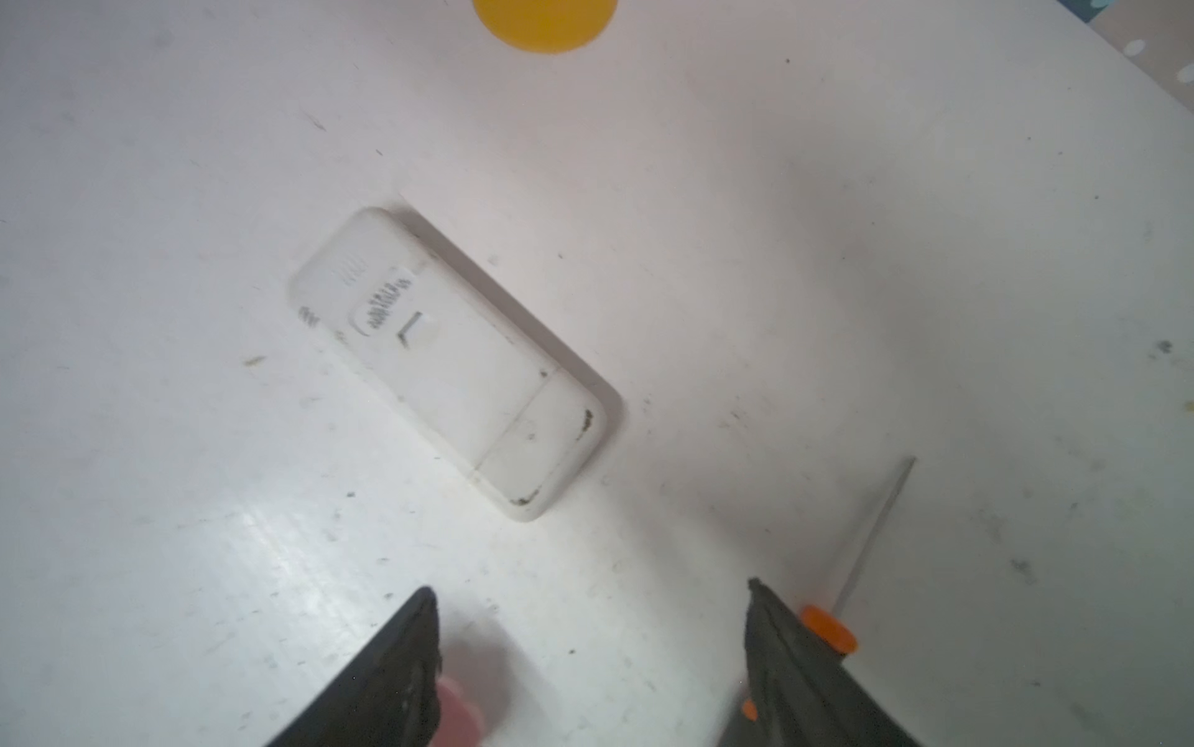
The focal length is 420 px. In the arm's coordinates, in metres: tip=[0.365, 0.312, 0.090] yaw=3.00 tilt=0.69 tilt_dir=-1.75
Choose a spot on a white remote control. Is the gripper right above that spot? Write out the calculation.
White remote control: pixel (453, 361)
Going straight down, the gripper lands at: (584, 546)
Error right in the picture ≈ -0.052 m
Error up in the picture ≈ 0.066 m
Picture right, in the arm's axes = (cos(yaw), sin(yaw)) = (cos(3.00), sin(3.00)) = (-0.990, 0.141)
Picture up, in the arm's axes = (-sin(yaw), cos(yaw)) = (-0.141, -0.990)
Move = error right × picture right + error up × picture up = -0.052 × (-0.990, 0.141) + 0.066 × (-0.141, -0.990) = (0.042, -0.073) m
Goal = tip + move = (0.365, 0.312) + (0.042, -0.073) = (0.407, 0.239) m
Length of the move = √(0.042² + (-0.073)²) = 0.084 m
Lined up (within 0.02 m)? 0.084 ≥ 0.02, so no
